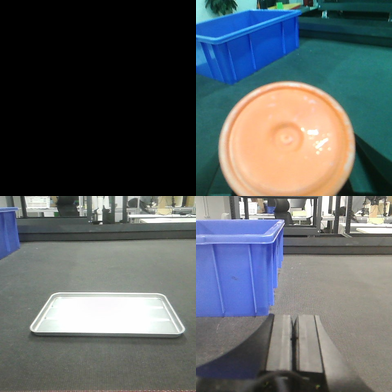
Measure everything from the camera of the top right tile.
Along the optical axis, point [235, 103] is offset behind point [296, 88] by 51.5 cm.
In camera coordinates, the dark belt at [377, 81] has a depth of 67.5 cm.
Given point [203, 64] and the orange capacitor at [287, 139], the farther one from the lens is point [203, 64].
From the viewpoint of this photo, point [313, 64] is 82.3 cm away.
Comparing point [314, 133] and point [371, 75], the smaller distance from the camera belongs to point [314, 133].
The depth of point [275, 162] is 8.1 cm.
